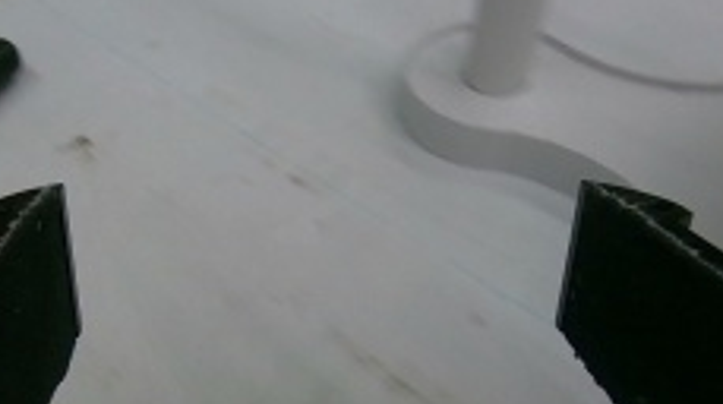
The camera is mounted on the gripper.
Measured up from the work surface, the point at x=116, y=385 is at 0.000 m.
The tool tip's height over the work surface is 0.057 m.
